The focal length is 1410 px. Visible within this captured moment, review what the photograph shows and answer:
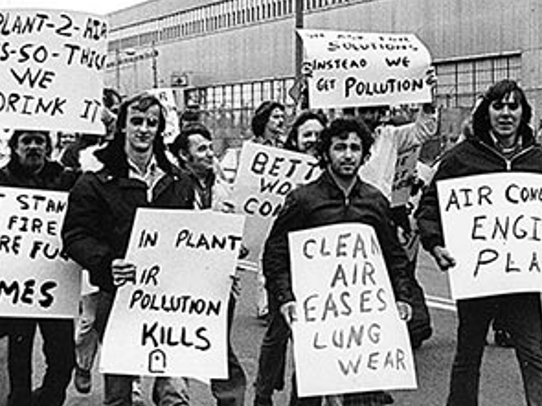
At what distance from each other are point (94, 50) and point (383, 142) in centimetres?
220

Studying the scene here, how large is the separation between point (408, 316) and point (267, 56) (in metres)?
58.0

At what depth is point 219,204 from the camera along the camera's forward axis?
31.6 ft

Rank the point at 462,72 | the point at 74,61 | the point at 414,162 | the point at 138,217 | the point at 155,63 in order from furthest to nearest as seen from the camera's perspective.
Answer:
the point at 155,63 → the point at 462,72 → the point at 414,162 → the point at 74,61 → the point at 138,217

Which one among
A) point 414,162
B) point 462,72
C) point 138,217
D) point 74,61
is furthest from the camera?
point 462,72

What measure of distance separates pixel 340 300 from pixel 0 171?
6.01ft

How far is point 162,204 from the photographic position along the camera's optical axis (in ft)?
21.3

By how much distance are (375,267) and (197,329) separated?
862mm

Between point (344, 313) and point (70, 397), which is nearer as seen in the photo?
point (344, 313)

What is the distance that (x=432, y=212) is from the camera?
6.93 meters

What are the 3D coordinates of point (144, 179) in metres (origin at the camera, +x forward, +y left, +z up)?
(6.59, 0.58, 0.11)

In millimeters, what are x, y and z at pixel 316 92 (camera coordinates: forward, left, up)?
(10528, -342, 822)

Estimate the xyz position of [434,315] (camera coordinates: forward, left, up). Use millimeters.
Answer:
(12606, -1465, -1008)

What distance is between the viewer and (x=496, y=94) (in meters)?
6.79

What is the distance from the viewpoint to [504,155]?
6.93m

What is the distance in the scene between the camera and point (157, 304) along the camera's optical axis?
6370mm

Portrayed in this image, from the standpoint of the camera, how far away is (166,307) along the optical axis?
20.9 feet

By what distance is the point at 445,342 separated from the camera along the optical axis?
35.7 feet

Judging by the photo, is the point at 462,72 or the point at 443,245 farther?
the point at 462,72

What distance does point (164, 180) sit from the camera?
6556mm

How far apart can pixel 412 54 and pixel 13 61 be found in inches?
139

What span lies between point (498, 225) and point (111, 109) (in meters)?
3.40

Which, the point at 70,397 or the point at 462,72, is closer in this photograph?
the point at 70,397
